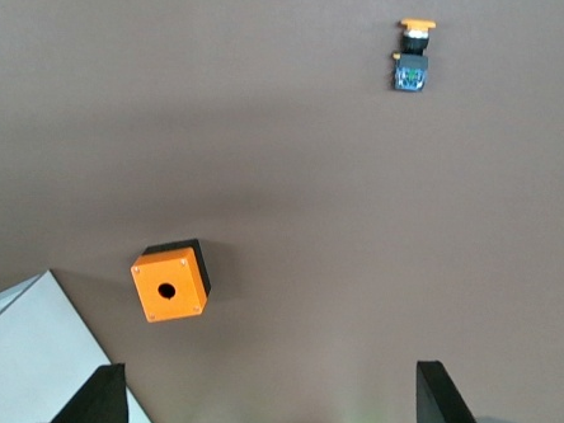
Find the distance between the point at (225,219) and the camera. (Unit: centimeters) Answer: Roughly 64.4 centimeters.
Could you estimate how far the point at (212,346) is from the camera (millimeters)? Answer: Roughly 713 millimeters from the viewpoint.
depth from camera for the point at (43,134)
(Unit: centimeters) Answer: The point at (43,134) sits about 61.9 centimeters away.
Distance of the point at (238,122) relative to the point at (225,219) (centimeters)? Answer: Around 12.8 centimeters, point to point.
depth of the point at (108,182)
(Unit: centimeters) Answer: The point at (108,182) sits about 63.6 centimeters away.
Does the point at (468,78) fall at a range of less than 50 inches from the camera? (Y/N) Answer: Y.
